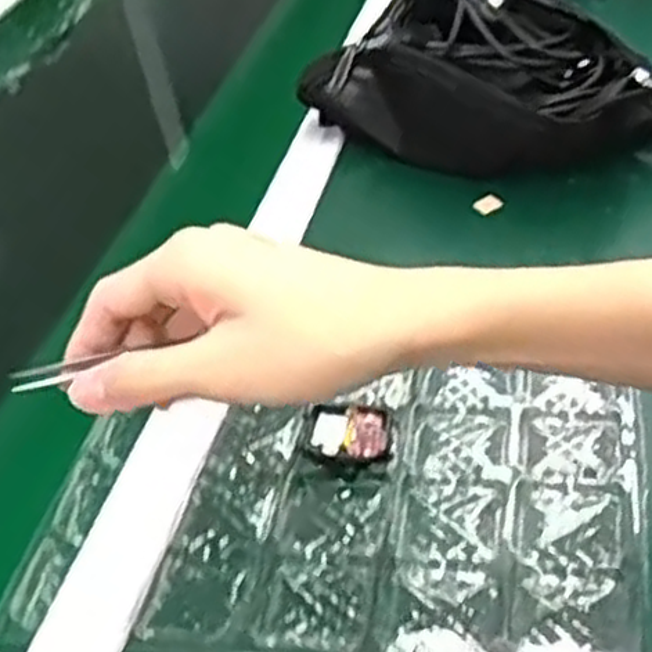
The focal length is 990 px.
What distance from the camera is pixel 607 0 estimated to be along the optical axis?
0.946 metres

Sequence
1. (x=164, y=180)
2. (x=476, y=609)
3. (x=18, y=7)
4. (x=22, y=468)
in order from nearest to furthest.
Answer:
(x=476, y=609)
(x=22, y=468)
(x=18, y=7)
(x=164, y=180)

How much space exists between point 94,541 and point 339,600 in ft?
0.418

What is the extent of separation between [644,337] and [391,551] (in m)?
0.160

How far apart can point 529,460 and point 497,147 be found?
0.287m

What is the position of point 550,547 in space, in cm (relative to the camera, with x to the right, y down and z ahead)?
(10.3, 10.2, 44.6)

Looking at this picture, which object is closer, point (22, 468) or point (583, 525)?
point (583, 525)

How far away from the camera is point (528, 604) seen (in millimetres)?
423

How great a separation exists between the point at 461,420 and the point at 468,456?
0.027 meters

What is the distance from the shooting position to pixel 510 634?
1.343 feet

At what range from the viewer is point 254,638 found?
1.406 ft

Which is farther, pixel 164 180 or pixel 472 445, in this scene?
pixel 164 180

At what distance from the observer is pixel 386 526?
0.468 m

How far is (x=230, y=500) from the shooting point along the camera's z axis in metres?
0.497

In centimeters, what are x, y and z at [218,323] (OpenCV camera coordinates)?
(-4.2, -0.1, 39.5)

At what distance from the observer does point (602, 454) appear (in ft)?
1.567

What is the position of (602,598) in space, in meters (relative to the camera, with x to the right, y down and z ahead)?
(0.120, 0.118, 0.418)

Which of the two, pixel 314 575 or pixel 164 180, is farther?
pixel 164 180

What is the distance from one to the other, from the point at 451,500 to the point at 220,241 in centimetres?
17.0

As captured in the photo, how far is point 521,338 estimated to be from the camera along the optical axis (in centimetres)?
37.5

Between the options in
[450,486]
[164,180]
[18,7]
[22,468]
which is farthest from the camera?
[164,180]

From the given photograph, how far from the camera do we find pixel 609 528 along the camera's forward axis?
0.446 metres

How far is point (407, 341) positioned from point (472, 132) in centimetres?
36.8
